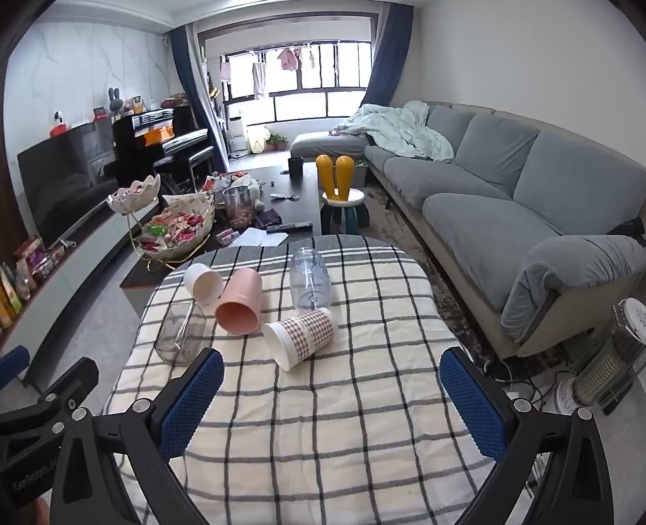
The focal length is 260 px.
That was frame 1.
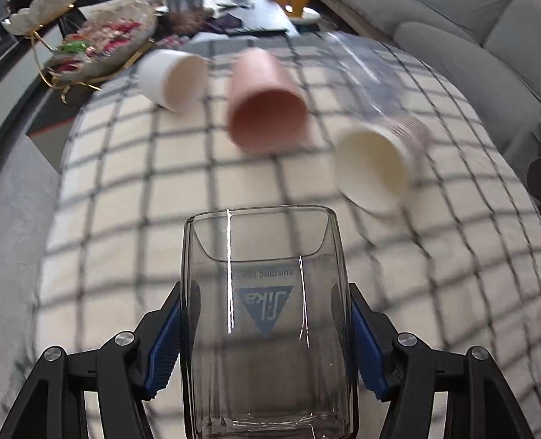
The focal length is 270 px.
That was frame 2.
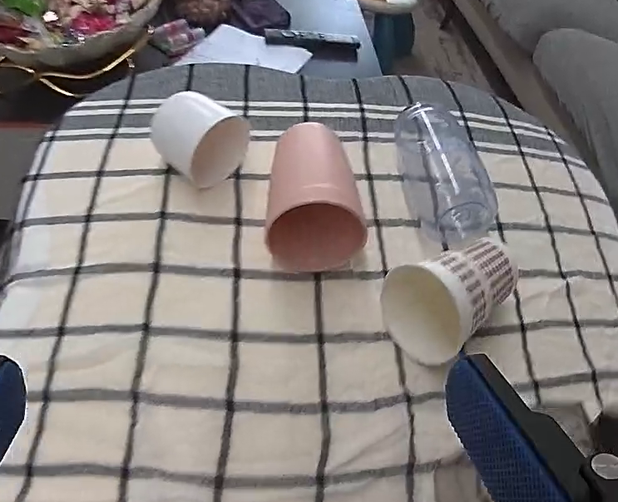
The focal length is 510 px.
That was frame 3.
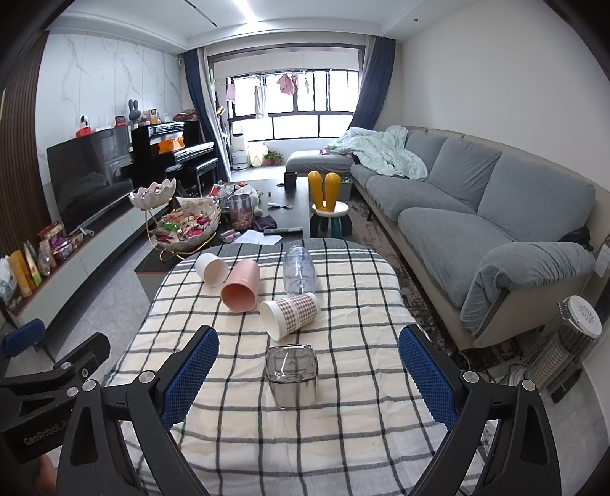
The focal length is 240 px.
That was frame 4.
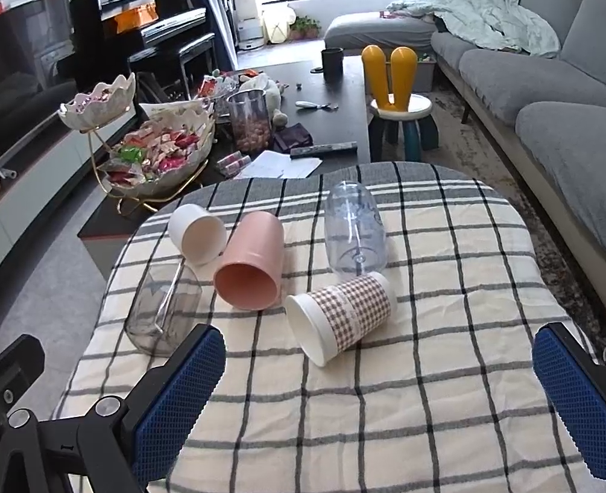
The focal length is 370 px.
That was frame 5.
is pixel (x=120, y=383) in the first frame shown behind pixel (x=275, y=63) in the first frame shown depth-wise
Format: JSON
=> {"answer": false}
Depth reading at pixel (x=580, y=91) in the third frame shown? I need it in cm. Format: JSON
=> {"answer_cm": 97.1}
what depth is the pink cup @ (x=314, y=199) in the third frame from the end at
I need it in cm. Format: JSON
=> {"answer_cm": 34.5}
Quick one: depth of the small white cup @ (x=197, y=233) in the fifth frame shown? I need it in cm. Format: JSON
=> {"answer_cm": 47.3}
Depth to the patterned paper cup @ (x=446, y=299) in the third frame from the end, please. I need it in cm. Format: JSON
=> {"answer_cm": 32.3}
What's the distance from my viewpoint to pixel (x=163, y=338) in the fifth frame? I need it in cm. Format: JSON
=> {"answer_cm": 41.0}
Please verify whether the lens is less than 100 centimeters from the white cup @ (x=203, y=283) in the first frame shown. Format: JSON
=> {"answer": true}
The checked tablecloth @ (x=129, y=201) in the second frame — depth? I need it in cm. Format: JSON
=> {"answer_cm": 22.0}
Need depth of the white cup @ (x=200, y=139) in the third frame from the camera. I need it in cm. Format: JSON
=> {"answer_cm": 38.5}
